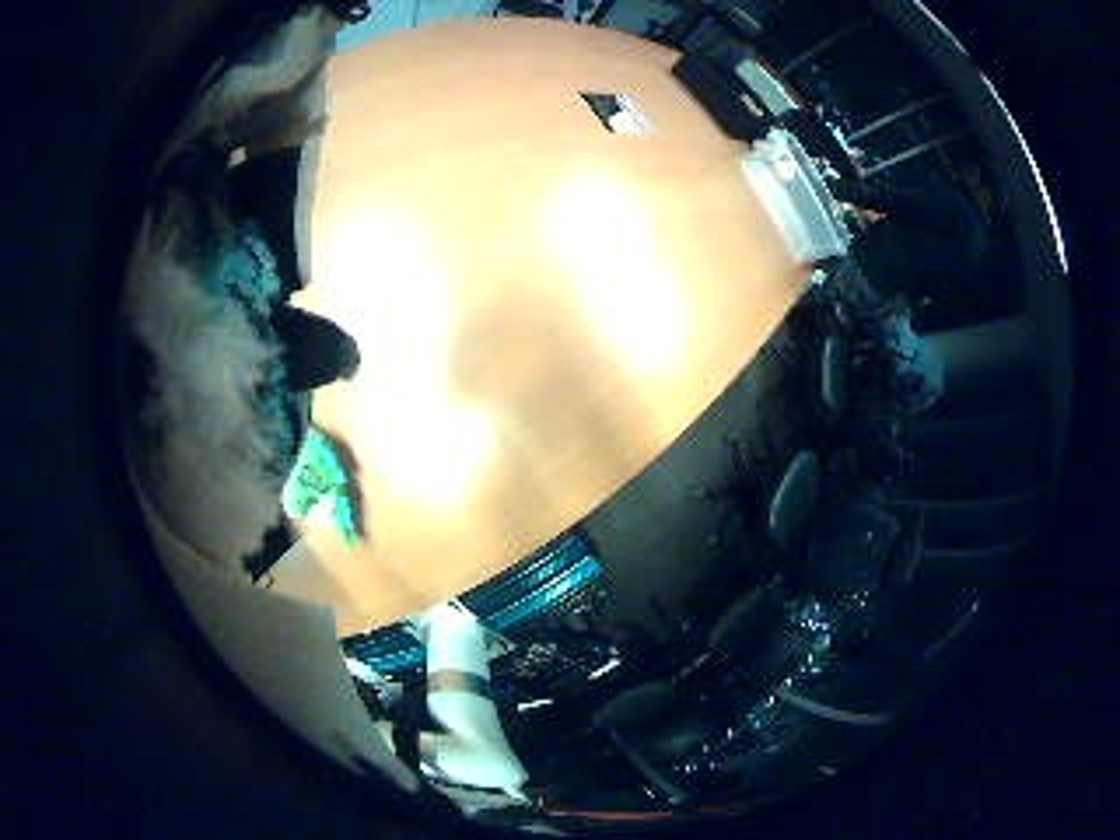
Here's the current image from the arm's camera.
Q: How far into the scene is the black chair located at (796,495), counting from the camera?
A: 1008 mm.
